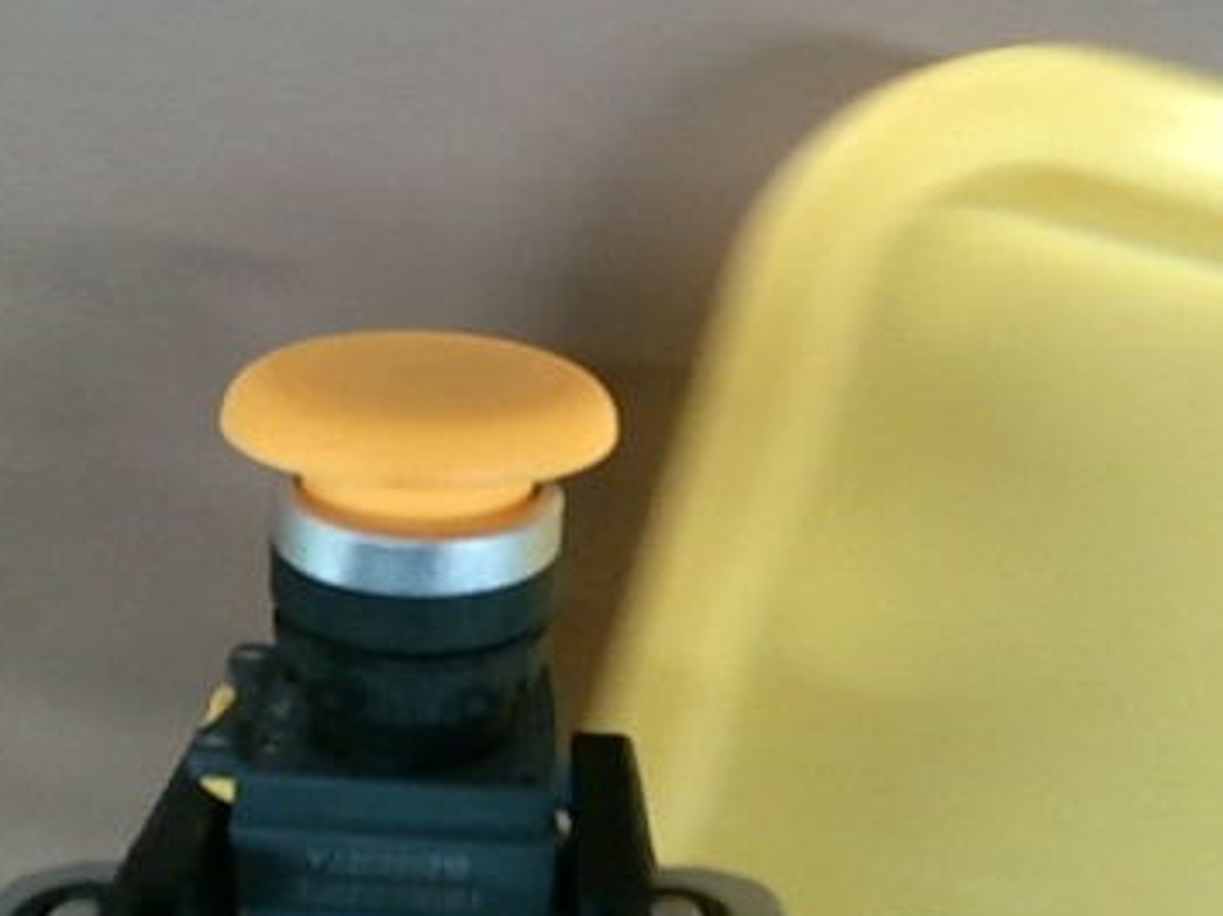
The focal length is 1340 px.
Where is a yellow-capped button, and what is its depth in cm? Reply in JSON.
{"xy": [411, 428], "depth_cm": 12.8}
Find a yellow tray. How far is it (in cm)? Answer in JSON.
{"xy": [1114, 607], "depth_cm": 21.0}
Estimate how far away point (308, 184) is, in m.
0.20
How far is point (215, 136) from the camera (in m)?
0.20
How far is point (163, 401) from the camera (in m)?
0.21
